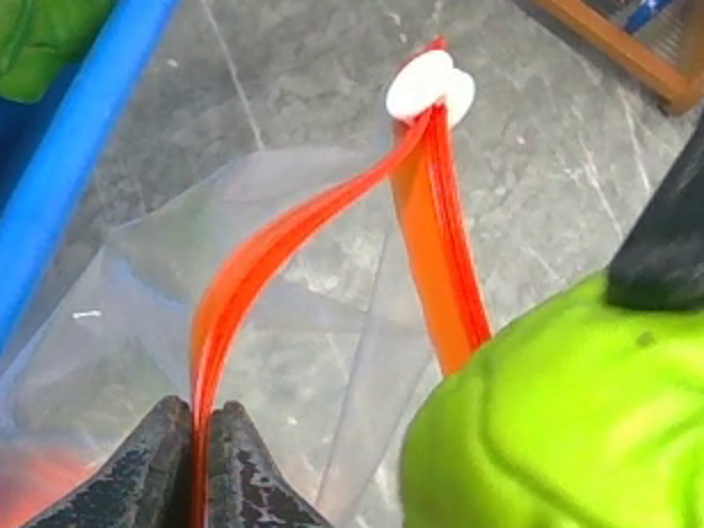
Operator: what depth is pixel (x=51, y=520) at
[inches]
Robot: 3.7 in
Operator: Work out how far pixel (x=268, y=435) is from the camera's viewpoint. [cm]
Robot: 43.9 cm
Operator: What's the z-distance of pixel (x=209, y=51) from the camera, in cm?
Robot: 52.9 cm
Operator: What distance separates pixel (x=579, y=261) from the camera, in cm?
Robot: 59.4 cm
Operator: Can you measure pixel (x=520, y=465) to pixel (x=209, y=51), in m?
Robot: 0.448 m
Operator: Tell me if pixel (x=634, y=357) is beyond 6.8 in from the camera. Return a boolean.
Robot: false
